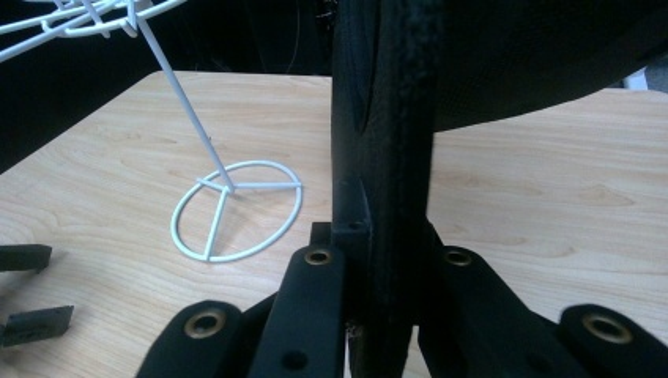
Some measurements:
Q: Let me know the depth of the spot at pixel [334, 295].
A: 6.3 centimetres, roughly.
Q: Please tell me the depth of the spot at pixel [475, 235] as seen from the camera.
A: Around 28.4 centimetres.
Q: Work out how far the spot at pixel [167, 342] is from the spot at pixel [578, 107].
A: Looks like 46.1 centimetres.
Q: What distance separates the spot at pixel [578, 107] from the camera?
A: The spot at pixel [578, 107] sits about 38.1 centimetres away.
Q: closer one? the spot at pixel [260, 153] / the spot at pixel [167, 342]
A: The spot at pixel [167, 342] is nearer.
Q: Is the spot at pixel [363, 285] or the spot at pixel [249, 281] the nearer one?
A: The spot at pixel [363, 285] is closer.
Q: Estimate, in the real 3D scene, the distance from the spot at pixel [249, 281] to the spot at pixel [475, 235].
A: I'd say 19.2 centimetres.
